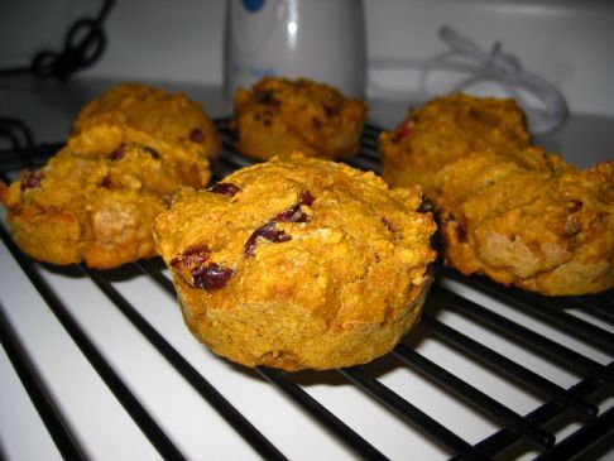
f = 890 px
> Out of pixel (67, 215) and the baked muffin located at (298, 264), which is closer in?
the baked muffin located at (298, 264)
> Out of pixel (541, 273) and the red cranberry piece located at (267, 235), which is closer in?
the red cranberry piece located at (267, 235)
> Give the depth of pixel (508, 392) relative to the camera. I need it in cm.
24.7 cm
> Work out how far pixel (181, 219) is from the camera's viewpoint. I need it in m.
0.255 m
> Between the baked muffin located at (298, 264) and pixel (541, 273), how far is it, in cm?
8.8 cm
